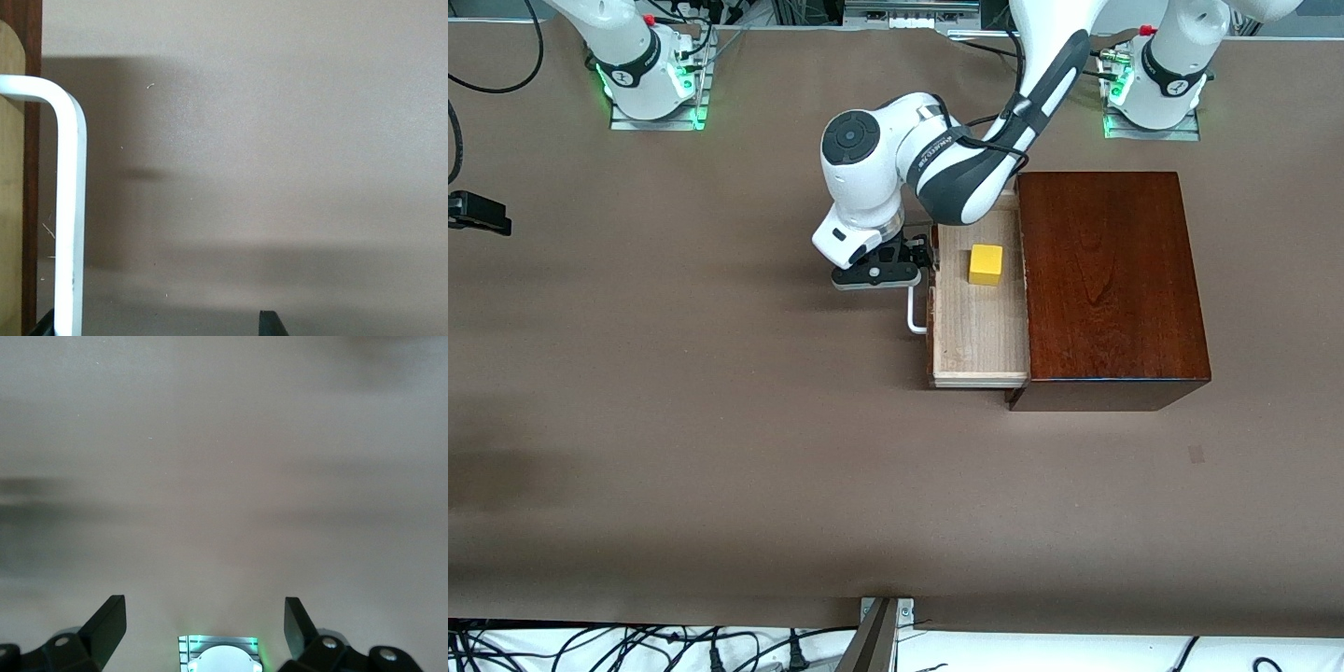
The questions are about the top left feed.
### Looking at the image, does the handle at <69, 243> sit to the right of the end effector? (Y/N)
N

